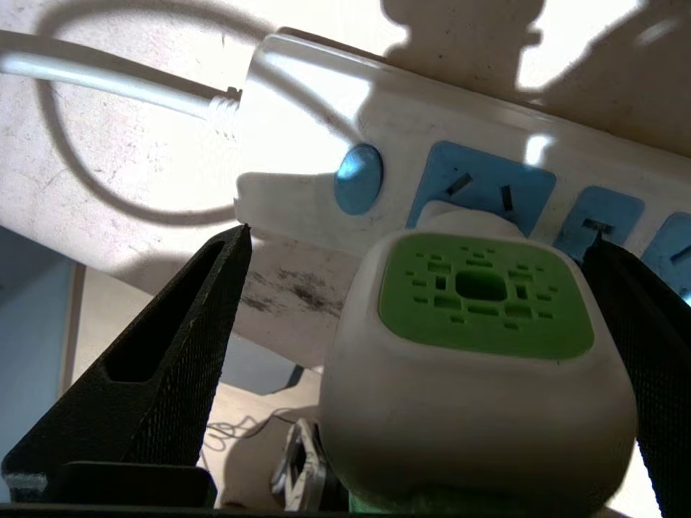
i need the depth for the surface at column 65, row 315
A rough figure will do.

About 1.19 metres.

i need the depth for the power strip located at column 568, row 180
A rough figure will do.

About 0.12 metres.

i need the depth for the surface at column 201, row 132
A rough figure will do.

About 0.16 metres.

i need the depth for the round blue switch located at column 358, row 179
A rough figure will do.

About 0.13 metres.

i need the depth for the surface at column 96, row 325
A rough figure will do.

About 1.24 metres.

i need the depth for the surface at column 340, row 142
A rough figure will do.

About 0.13 metres.

